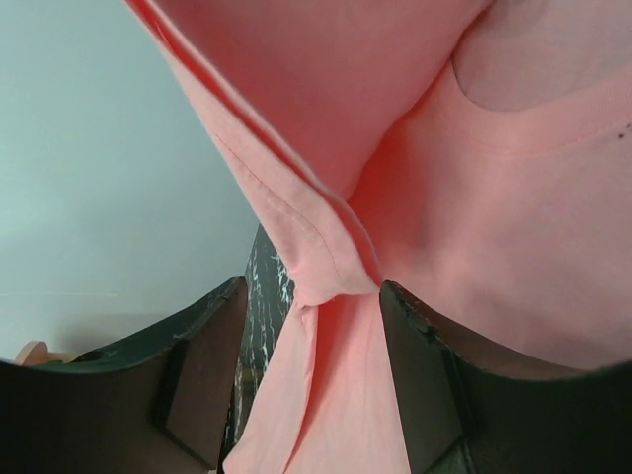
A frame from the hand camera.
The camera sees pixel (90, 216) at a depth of 65.2 cm.
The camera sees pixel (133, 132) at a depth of 59.2 cm.
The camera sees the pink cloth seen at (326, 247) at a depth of 17.6 cm.
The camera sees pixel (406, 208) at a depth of 23.1 cm.
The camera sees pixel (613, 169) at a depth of 11.7 cm.
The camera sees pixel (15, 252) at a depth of 66.4 cm.
